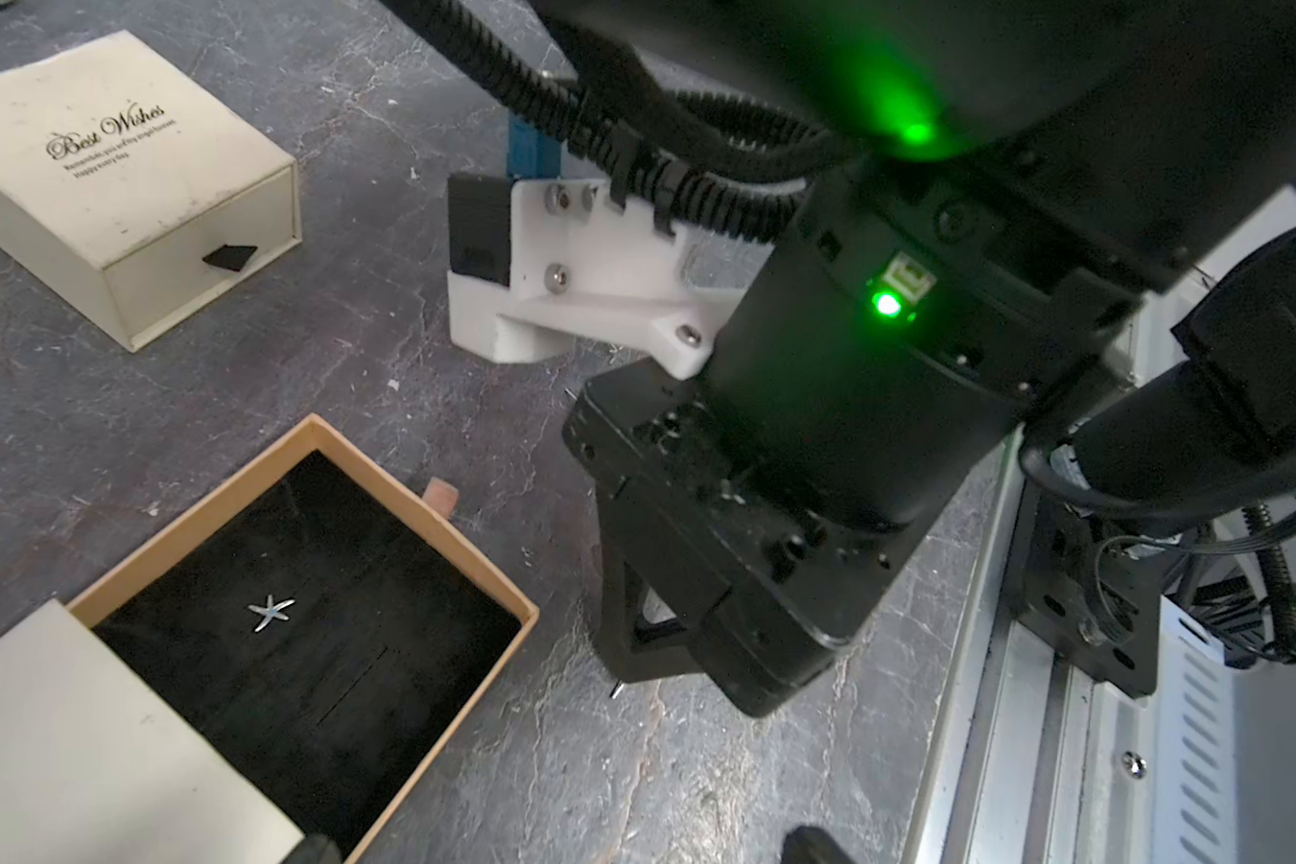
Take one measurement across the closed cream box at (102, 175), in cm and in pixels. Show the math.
True size ≈ 8.5 cm
Opposite edges: (26, 269), (184, 74)
Size in pixels = √((184 - 26)² + (269 - 74)²) = 251 px
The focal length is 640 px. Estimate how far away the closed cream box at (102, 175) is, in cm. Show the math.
Distance from the camera = focal length · true size / size in pixels = 640 · 8.5 / 251 = 21.7 cm
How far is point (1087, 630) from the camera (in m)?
0.274
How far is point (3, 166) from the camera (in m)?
0.192
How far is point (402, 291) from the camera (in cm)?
26.3
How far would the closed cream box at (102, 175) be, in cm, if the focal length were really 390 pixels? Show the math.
Distance from the camera = focal length · true size / size in pixels = 390 · 8.5 / 251 = 13.2 cm
